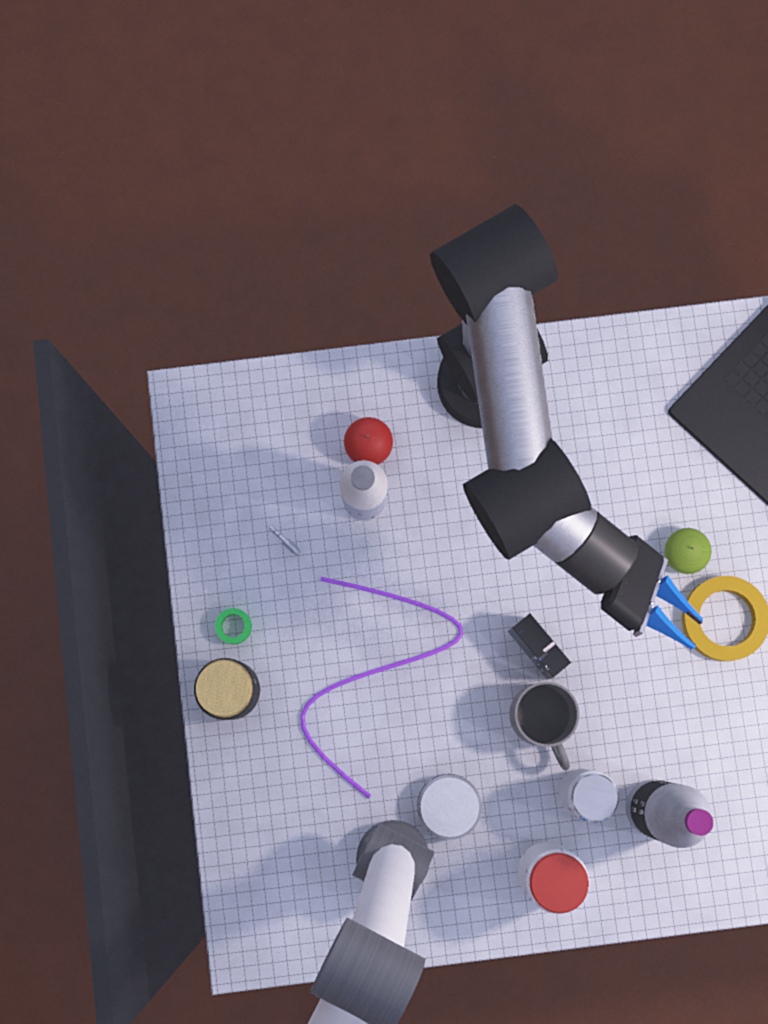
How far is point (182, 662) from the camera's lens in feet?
6.659

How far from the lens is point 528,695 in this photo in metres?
2.019

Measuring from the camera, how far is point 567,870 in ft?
6.048

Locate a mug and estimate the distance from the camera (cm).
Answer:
(545,717), 201.5 cm

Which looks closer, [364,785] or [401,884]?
[401,884]

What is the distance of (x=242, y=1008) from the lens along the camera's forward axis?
2.747 meters

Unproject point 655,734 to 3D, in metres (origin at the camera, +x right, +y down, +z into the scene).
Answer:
(0.367, 0.301, 2.015)

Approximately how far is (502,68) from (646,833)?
171.0 centimetres

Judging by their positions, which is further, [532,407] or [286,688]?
[286,688]

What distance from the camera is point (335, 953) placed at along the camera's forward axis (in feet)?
4.321

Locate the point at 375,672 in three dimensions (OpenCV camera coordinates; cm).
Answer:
(-1.2, 21.8, 202.2)

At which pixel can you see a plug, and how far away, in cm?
(286, 542), 204.1 cm

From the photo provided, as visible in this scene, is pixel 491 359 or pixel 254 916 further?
pixel 254 916

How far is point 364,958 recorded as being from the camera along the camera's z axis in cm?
132.0

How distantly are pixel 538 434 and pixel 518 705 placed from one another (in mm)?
535

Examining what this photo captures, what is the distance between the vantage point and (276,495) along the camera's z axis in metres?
2.062

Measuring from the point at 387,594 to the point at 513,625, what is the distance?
0.581 ft

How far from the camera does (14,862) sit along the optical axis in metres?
2.785

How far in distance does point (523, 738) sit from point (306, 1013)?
3.447ft
